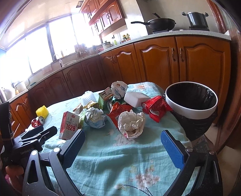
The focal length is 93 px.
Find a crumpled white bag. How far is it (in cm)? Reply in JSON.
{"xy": [131, 123], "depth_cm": 20.0}
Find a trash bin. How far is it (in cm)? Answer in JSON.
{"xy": [191, 99], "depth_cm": 33.1}
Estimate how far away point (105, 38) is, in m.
1.872
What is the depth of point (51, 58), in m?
1.415
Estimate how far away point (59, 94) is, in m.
1.276
